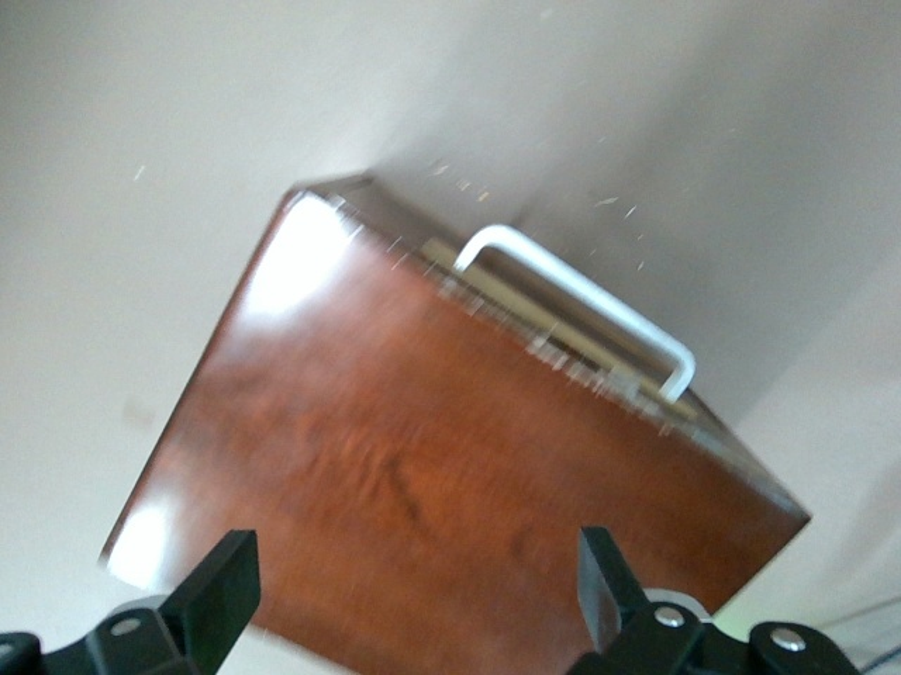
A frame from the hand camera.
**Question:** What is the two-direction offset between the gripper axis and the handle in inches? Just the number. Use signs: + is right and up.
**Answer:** [1.5, 4.3]

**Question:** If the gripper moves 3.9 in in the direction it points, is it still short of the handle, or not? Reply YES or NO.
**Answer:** YES

